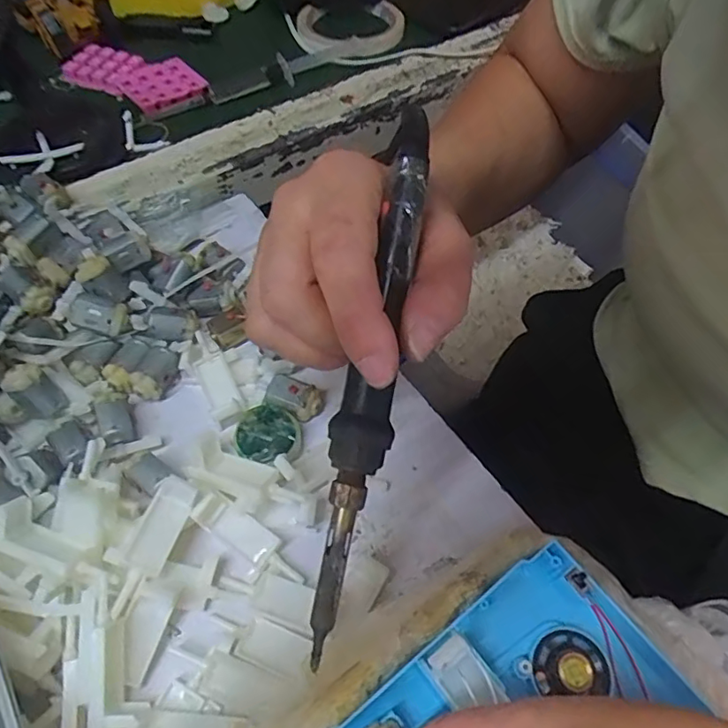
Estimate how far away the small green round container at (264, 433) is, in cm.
28.6
